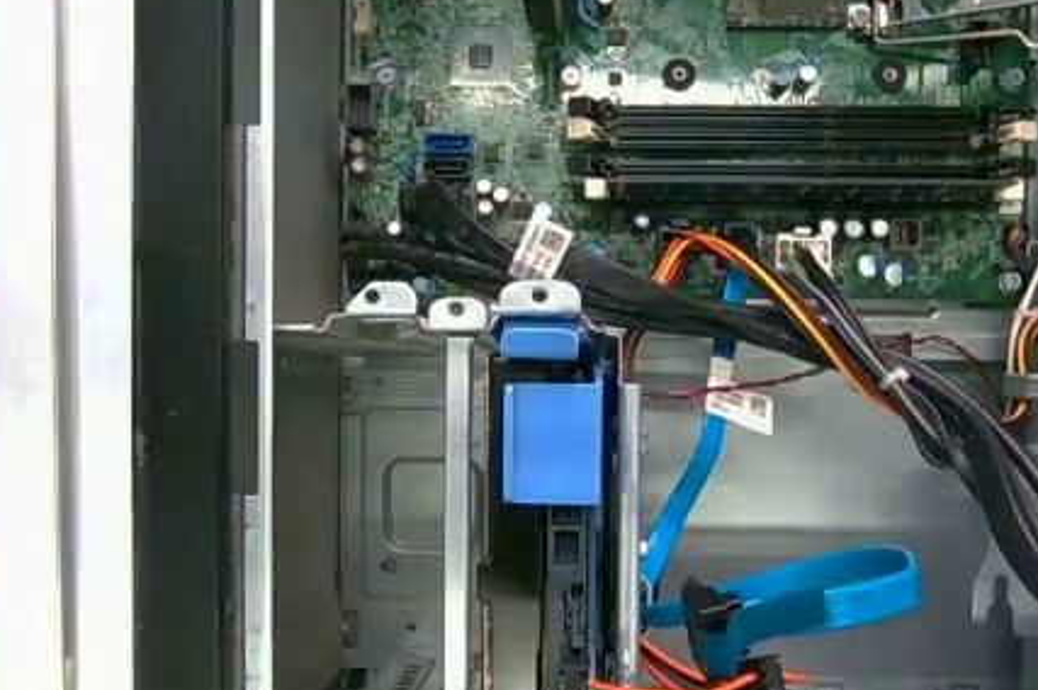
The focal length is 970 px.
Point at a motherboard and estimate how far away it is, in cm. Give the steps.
Location: (613, 6)
Edge pixels: (348, 59), (1029, 59)
Span in pixels = 1029 − 348 = 681 px
Physical span ≈ 24.3 cm
Distance = focal length × physical span ÷ span in pixels = 970 × 24.3 ÷ 681 = 34.6 cm
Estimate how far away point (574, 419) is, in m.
0.21
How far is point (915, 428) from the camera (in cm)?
29.2
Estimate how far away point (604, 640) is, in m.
0.22
